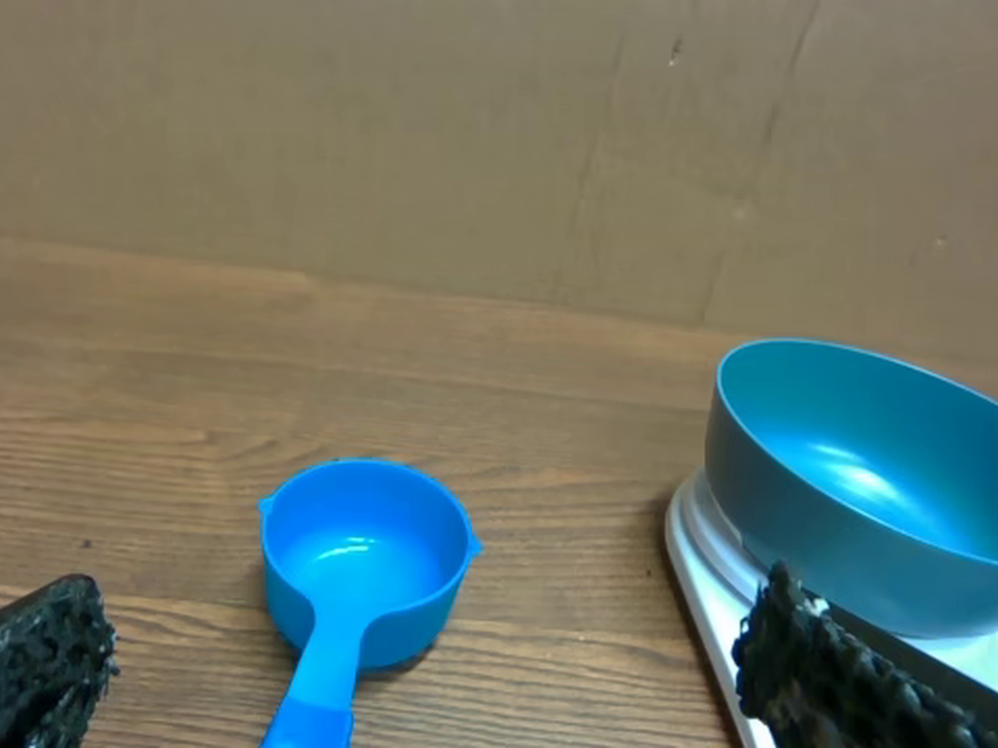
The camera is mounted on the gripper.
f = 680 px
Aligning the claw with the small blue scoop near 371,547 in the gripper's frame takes 3.3 cm left and 14.1 cm down.
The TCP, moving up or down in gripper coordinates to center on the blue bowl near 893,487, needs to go 14.3 cm down.
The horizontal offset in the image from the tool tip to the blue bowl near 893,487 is 24.6 cm right.
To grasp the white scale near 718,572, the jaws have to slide right.
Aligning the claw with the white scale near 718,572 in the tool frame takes 13.1 cm right and 15.1 cm down.
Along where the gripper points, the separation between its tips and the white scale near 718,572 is 17.4 cm.
